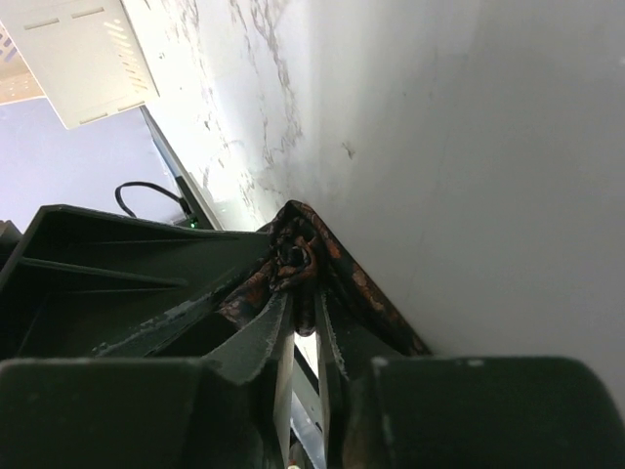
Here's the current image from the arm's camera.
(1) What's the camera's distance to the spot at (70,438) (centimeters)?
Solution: ~3.1 cm
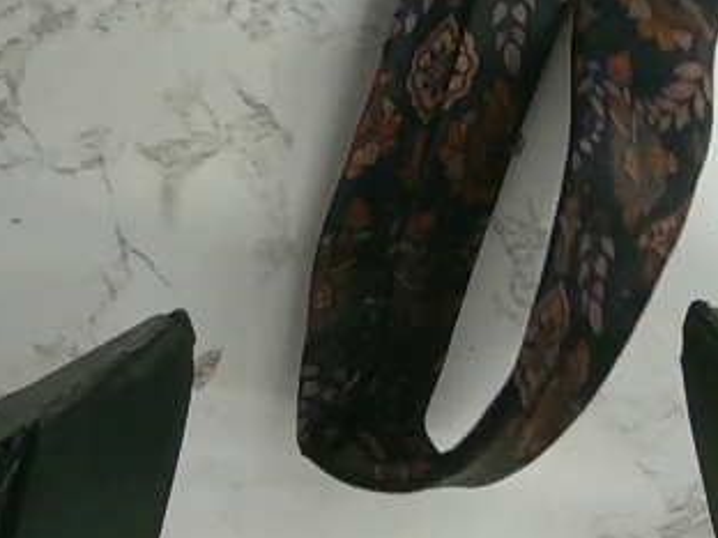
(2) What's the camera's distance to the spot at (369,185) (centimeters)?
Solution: ~18.1 cm
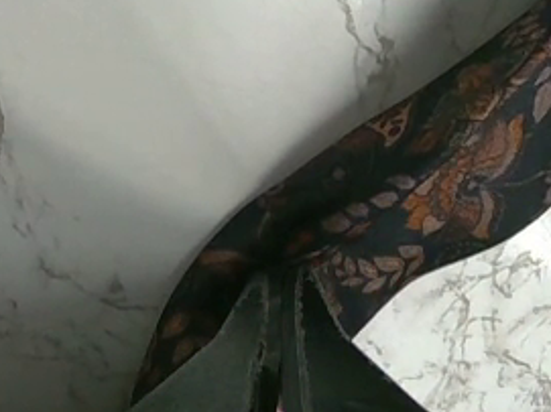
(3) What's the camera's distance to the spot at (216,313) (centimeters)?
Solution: ~14.8 cm
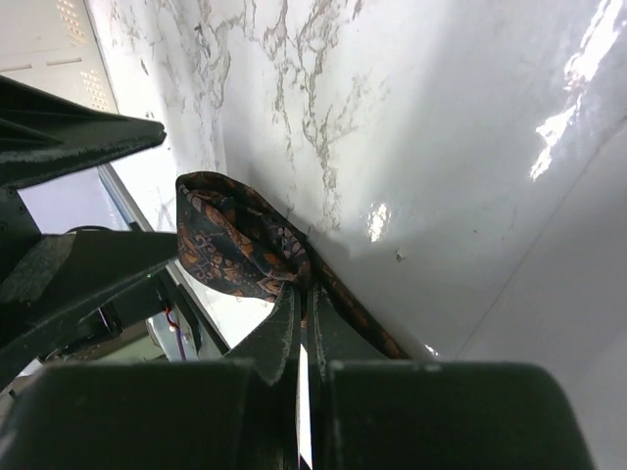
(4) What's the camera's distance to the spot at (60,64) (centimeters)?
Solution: ~30.4 cm
